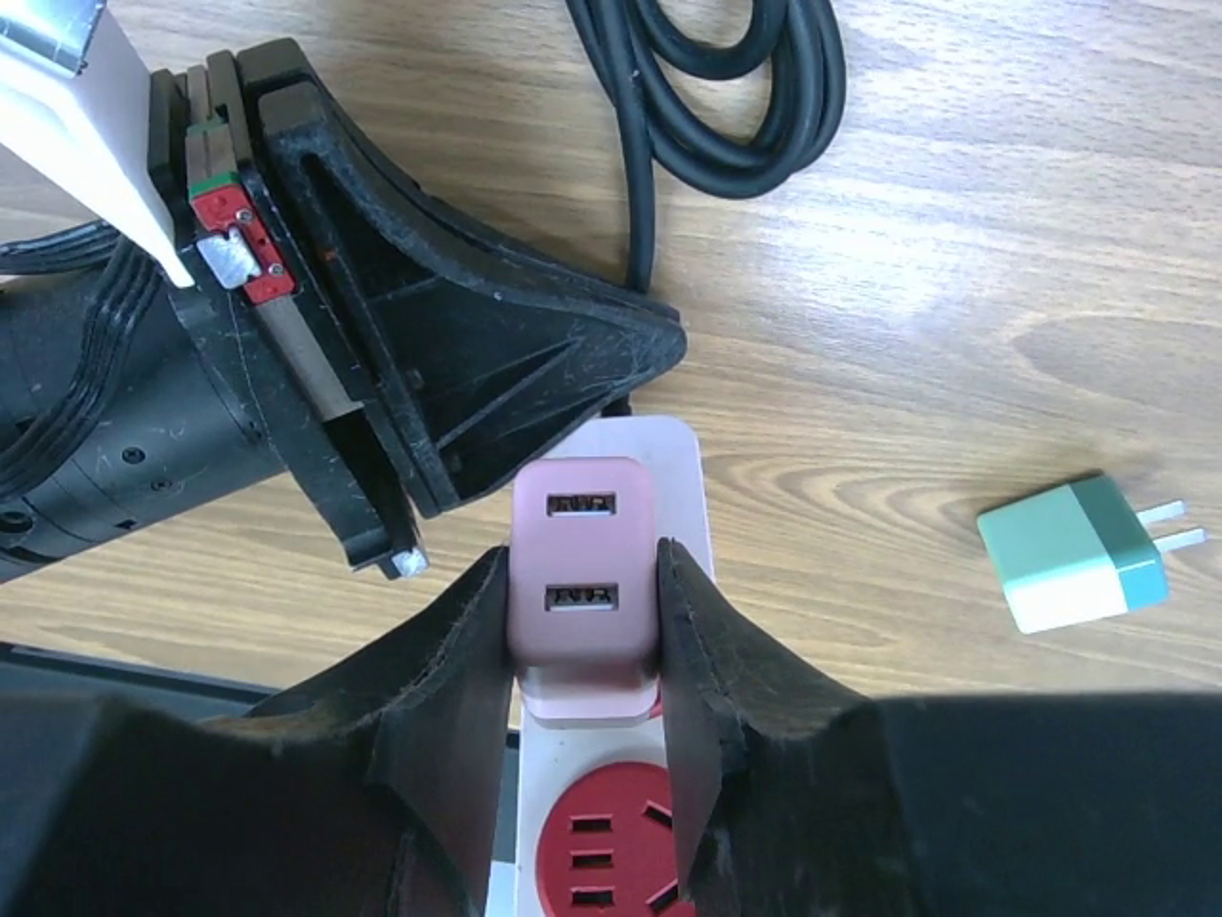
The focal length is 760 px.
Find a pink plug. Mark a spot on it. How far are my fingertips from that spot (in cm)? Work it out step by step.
Where the fingertips would meet: at (588, 562), depth ≈ 14.9 cm
Pink plug: at (583, 533), depth ≈ 12.1 cm
Ahead = object depth − fingertip depth = 12.1 − 14.9 = -2.8 cm
Right of the fingertips ≈ 0.0 cm
Down from the fingertips ≈ -0.8 cm
Straight-line distance = √(ahead² + right² + down²) = √((-2.8)² + 0.0² + (-0.8)²) = 2.9 cm
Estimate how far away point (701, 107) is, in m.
0.195
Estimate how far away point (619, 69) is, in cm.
18.0
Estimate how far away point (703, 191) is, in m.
0.200
